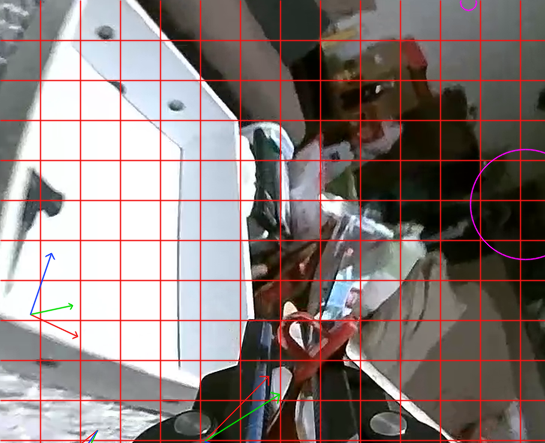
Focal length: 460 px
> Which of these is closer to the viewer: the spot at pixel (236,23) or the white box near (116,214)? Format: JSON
{"answer": "white box near (116,214)"}
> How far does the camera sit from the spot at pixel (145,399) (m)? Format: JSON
{"answer_m": 0.377}
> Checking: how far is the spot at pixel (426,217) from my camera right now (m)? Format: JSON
{"answer_m": 3.103}
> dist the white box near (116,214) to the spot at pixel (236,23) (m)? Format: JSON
{"answer_m": 1.069}
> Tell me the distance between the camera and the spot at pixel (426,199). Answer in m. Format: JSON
{"answer_m": 2.884}
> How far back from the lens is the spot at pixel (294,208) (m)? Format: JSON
{"answer_m": 0.742}
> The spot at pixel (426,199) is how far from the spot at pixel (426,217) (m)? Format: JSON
{"answer_m": 0.260}
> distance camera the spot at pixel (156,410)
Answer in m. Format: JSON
{"answer_m": 0.417}
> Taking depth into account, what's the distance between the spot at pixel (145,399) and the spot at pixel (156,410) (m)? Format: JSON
{"answer_m": 0.049}
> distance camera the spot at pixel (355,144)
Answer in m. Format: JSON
{"answer_m": 2.461}
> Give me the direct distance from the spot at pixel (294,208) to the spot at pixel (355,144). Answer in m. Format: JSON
{"answer_m": 1.813}
